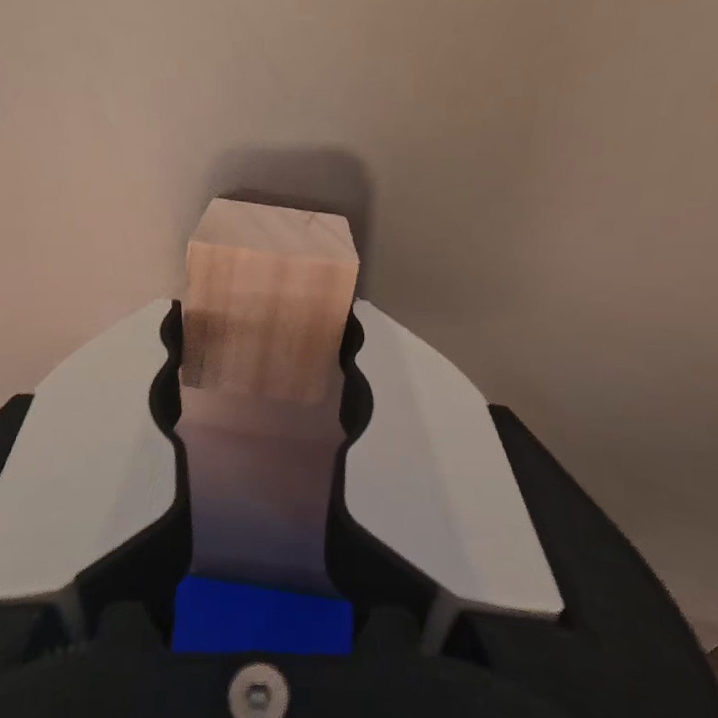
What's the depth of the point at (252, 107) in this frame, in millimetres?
129 mm
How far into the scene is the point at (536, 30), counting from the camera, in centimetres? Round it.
13 cm
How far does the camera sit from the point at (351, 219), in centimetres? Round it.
15 cm
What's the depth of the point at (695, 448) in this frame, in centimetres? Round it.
21 cm
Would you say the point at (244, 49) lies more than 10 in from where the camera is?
no
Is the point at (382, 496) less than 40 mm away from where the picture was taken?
no
